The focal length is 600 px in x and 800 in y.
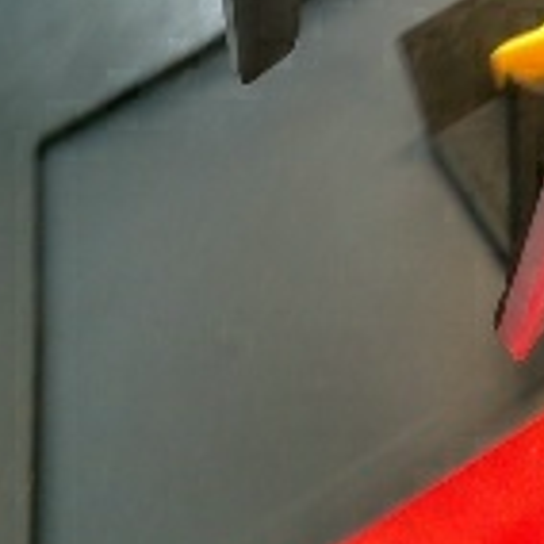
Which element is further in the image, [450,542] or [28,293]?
[28,293]

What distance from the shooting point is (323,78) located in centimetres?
34.9

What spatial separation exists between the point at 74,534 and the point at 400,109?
0.706ft

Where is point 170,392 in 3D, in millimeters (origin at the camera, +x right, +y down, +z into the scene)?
(-43, 39, 267)

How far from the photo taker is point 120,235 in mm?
333

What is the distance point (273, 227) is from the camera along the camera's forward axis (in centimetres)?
29.8

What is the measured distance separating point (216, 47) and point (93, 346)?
7.09 inches

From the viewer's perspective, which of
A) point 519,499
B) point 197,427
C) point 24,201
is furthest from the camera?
point 24,201

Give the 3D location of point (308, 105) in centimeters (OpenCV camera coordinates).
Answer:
(2.1, -7.0, 34.0)

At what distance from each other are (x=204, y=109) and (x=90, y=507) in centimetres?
19.2

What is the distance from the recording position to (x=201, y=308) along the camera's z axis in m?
0.286

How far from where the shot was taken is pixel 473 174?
10.41 inches

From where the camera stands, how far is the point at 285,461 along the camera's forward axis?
230 millimetres

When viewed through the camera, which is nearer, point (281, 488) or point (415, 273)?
point (281, 488)

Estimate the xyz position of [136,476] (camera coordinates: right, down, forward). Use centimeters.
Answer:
(-5.5, 6.3, 25.0)

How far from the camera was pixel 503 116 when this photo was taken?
27.6cm

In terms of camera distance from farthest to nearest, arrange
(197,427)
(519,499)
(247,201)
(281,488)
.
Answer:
(247,201) > (197,427) > (281,488) > (519,499)

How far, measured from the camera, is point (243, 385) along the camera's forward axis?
0.256 meters

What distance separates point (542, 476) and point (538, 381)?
0.074 meters

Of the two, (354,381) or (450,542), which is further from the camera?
(354,381)

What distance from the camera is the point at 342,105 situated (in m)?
0.330

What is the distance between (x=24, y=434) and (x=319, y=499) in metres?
0.133

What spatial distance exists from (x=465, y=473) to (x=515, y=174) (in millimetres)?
92
